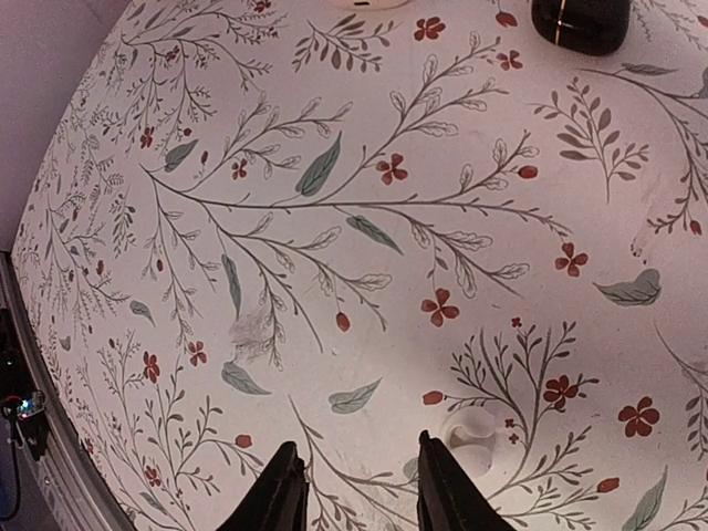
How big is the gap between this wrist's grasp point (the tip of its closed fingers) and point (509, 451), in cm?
6.9

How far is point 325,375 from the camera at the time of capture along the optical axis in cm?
16.0

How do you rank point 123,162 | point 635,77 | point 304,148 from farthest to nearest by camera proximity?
point 123,162 > point 304,148 > point 635,77

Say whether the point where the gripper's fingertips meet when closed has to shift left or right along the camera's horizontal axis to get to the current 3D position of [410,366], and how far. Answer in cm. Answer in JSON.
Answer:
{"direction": "right", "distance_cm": 2.1}

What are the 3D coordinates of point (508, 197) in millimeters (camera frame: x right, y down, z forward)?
(60, -26, 139)

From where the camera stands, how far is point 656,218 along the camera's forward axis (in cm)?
11.3

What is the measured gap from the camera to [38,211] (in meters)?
0.32

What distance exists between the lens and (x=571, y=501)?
0.365 ft

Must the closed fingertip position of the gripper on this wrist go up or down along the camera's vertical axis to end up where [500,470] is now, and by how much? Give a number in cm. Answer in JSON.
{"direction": "down", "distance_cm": 2.9}

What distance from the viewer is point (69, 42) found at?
33.4cm

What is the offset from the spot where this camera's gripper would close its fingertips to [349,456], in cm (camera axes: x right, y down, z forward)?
(-0.4, 3.2, 5.7)

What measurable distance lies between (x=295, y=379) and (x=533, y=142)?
0.477 feet

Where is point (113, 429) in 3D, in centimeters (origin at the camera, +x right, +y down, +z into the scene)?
(-17.7, 12.2, 21.9)

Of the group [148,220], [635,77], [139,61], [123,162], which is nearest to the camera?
[635,77]

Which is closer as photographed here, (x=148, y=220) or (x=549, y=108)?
(x=549, y=108)

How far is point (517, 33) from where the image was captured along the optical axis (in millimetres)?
144

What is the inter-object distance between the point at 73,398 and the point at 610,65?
0.43 meters

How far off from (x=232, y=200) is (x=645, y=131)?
201 mm

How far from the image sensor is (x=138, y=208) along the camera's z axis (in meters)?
0.23

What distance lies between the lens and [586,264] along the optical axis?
12.4cm

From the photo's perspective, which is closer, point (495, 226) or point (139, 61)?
point (495, 226)

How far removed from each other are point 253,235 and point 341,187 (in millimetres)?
51

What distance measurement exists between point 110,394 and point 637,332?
1.023 ft

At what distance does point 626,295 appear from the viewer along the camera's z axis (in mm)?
116

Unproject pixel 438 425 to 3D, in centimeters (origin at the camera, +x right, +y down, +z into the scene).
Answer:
(3.3, 6.4, 13.8)

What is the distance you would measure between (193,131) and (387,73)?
0.13m

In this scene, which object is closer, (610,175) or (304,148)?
(610,175)
